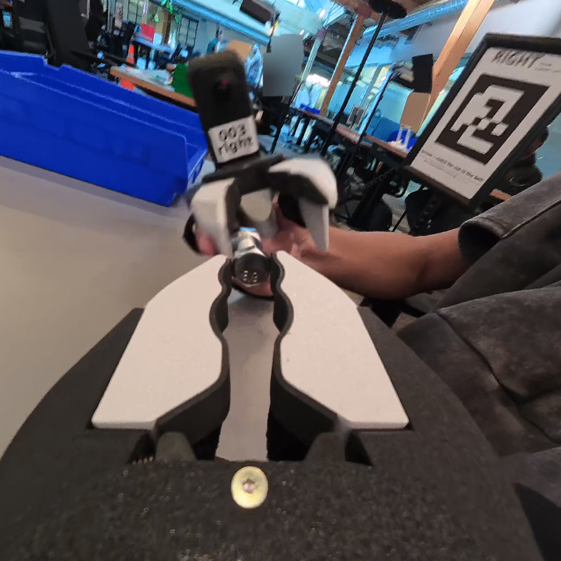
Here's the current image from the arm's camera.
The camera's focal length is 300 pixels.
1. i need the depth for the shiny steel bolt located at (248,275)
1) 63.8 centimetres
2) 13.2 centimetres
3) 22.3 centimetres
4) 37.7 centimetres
2
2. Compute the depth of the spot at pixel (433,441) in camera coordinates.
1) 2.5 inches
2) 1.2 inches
1
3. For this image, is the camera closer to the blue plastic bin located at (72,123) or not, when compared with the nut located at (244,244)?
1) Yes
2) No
2
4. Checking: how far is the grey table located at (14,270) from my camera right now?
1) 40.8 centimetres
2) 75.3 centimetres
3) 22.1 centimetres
3
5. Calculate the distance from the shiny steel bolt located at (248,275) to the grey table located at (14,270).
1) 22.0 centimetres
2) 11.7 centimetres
1
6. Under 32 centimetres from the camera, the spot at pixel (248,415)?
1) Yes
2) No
1
